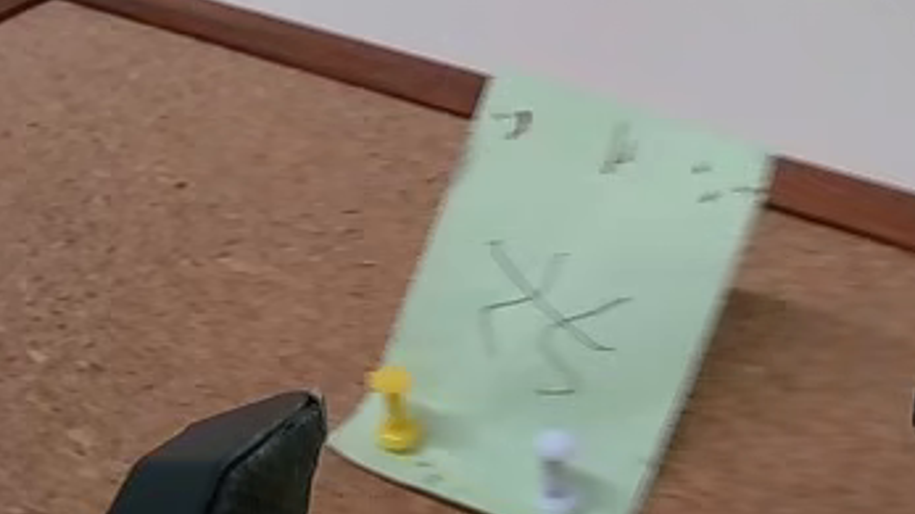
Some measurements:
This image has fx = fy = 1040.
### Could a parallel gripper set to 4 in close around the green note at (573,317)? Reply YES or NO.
YES

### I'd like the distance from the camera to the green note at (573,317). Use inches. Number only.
6.7

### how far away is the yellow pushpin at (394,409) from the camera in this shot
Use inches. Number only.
6.4

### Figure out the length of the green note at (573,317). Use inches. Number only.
2.8

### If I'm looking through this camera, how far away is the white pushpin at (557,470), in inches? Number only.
6.3

